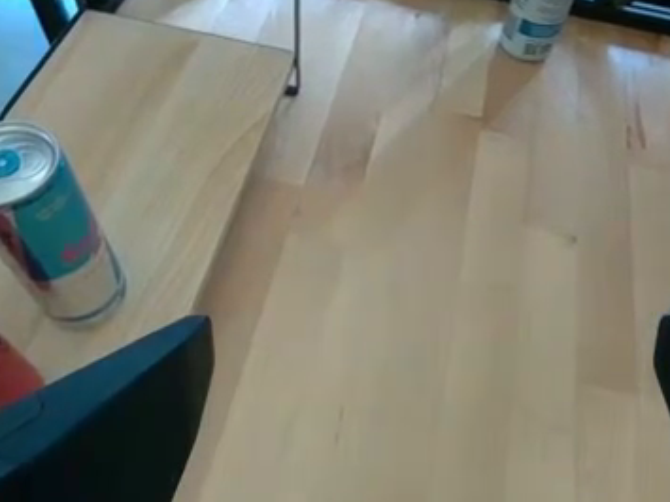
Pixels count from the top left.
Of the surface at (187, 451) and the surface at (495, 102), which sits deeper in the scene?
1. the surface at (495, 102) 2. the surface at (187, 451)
1
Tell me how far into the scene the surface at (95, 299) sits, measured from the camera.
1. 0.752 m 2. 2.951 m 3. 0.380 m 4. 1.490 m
3
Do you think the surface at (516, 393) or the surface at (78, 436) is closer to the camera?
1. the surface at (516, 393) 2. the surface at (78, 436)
2
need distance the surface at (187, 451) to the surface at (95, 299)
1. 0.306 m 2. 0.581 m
1
